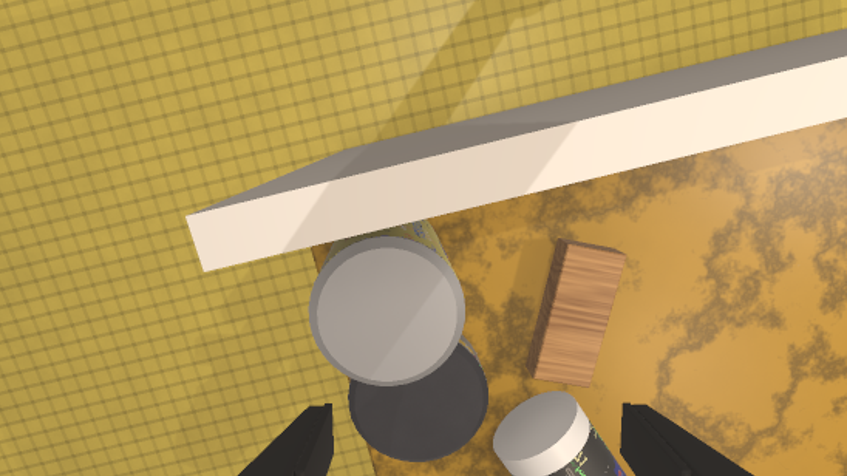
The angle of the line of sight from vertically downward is 11 deg.
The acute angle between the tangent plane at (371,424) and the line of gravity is 89 deg.
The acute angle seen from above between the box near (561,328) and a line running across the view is 79 deg.
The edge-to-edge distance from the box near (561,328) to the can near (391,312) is 0.069 m.
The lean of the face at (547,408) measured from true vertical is 0 deg.
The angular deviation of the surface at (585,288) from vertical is 90 deg.
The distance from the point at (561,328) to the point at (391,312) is 0.150 m.
